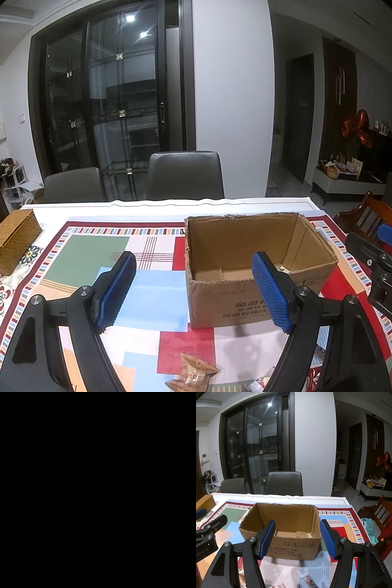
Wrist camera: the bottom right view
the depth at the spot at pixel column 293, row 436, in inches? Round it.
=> 46
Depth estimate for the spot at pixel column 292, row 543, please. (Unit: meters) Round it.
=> 0.21
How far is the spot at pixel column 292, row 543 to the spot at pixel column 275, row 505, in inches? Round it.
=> 7
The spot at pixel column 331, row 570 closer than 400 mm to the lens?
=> yes
